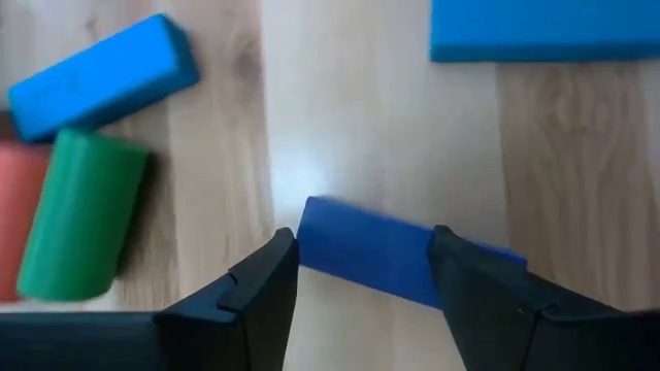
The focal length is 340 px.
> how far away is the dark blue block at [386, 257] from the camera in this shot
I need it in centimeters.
11
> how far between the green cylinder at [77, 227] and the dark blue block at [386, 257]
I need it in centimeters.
11
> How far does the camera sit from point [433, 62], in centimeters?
11
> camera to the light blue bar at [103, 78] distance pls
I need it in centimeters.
12
